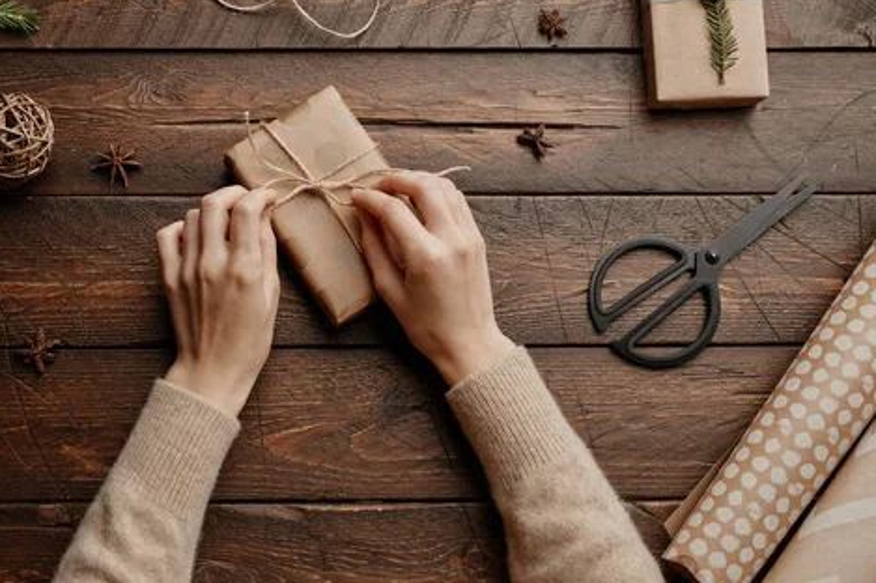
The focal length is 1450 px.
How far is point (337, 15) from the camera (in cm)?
103.4
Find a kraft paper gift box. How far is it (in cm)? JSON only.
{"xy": [310, 210], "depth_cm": 99.2}
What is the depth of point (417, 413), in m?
0.993
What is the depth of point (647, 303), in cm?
100.9
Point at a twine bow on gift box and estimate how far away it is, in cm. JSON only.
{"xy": [325, 178], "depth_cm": 99.4}
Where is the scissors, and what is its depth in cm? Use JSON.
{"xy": [695, 284], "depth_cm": 100.4}
